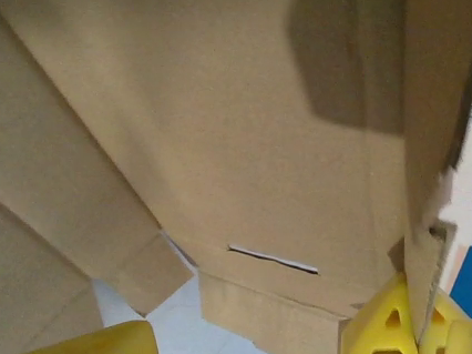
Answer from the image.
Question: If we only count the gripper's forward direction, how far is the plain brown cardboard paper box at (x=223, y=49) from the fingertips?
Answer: 7.8 cm.

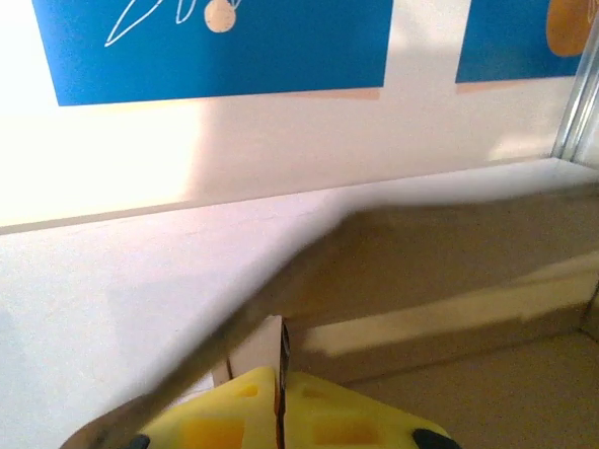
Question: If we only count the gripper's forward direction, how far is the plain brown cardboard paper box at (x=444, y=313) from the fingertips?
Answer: 12.2 cm.

